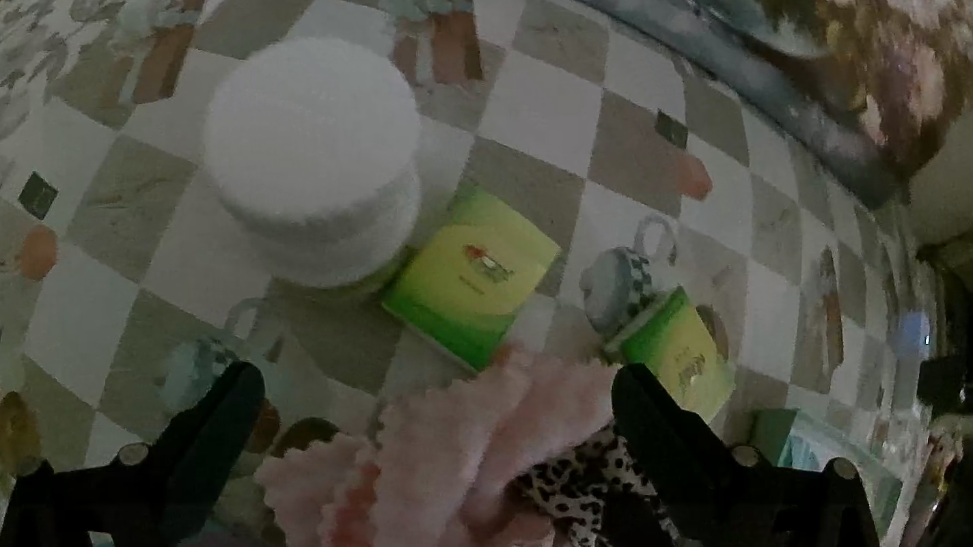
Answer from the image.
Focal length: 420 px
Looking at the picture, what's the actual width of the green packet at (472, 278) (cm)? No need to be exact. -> 4 centimetres, roughly.
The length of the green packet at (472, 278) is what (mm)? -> It measures roughly 63 millimetres.
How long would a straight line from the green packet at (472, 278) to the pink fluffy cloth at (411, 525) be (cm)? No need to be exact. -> Best guess: 9 centimetres.
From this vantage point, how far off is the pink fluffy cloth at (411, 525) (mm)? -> Somewhere near 117 millimetres.
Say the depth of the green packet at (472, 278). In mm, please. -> Depth: 163 millimetres.
